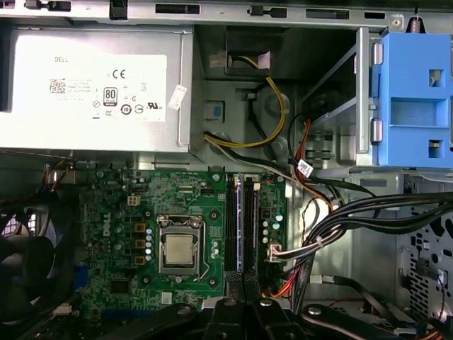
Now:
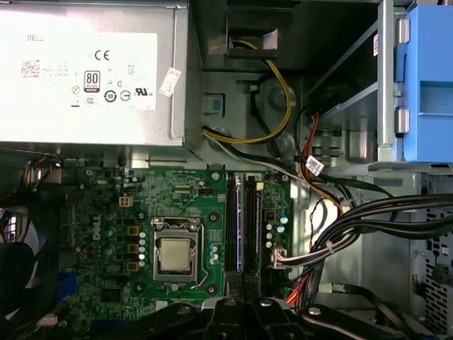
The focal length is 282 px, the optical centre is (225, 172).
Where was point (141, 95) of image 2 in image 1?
[153, 109]
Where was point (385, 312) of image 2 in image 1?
[372, 302]
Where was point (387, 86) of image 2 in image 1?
[363, 101]
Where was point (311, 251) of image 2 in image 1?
[303, 246]
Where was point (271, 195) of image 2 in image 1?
[267, 194]
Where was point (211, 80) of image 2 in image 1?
[212, 88]
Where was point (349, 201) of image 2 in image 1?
[337, 200]
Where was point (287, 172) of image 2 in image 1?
[282, 173]
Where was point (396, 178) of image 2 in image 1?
[381, 179]
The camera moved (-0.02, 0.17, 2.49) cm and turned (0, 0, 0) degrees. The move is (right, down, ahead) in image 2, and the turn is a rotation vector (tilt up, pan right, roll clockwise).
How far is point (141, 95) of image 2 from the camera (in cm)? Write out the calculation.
In image 1: (153, 109)
Lens distortion: small
With the camera's turn undone = (153, 109) rotated by (0, 0, 0) degrees = (153, 109)
Disparity in y = 109 - 95 = 14 px
Pixels from centre = 109 - 172 = -63 px
Depth = (focal length * move down - pixels from centre * move ahead) / disparity = (282 * 0.17 - (-63) * 2.49) / 14 = (47.94 - (-156.87)) / 14 = 204.81 / 14 = 14.6 cm
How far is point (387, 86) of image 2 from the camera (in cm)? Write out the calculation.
In image 1: (363, 101)
Lens distortion: small
With the camera's turn undone = (363, 101) rotated by (0, 0, 0) degrees = (363, 101)
Disparity in x = 363 - 387 = -24 px
Pixels from centre = 363 - 225 = 138 px
Depth = (focal length * move right - pixels from centre * move ahead) / disparity = (282 * (-0.02) - 138 * 2.49) / (-24) = (-5.64 - 343.62) / (-24) = -349.26 / (-24) = 14.6 cm
